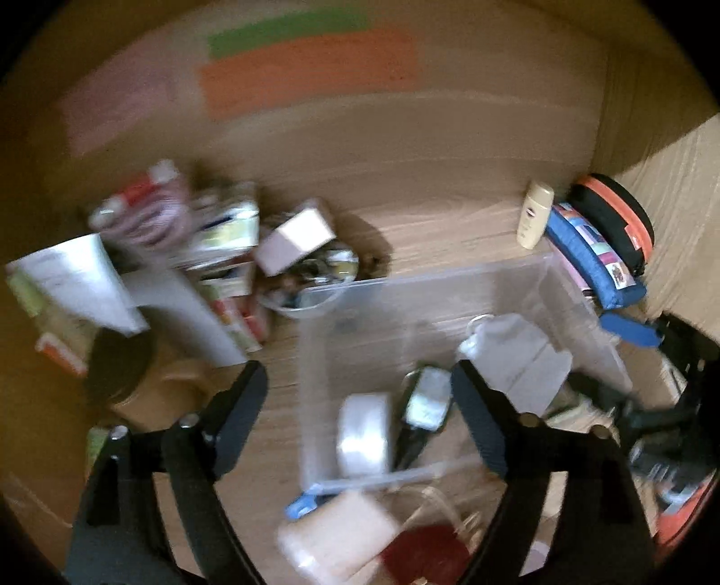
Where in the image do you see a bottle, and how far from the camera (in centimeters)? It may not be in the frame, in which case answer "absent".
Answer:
(425,400), 18.2 cm
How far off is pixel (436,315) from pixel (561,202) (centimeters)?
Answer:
29.8 cm
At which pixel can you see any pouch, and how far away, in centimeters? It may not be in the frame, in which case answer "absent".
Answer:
(517,355), 19.3 cm
